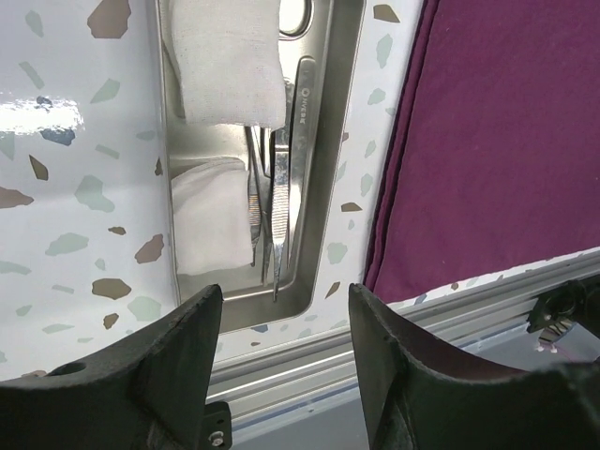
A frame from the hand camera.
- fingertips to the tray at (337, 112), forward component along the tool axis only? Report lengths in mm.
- ~91 millimeters.
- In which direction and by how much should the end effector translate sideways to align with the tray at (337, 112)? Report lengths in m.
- Right: 0.025 meters.
